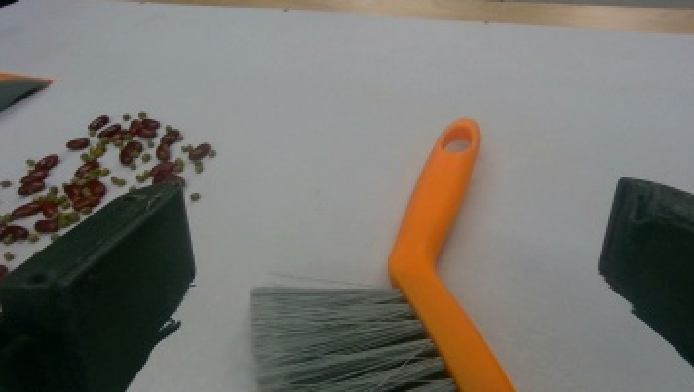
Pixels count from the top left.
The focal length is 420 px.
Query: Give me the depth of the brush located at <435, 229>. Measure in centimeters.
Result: Estimated at 18.7 cm.
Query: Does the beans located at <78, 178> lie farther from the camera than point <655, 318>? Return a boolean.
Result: true
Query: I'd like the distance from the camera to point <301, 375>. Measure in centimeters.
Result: Its depth is about 15.9 cm.
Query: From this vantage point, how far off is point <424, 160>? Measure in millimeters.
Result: Maybe 239 mm.
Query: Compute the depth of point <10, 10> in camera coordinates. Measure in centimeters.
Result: I'd estimate 54.6 cm.
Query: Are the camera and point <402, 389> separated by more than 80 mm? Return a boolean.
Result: true
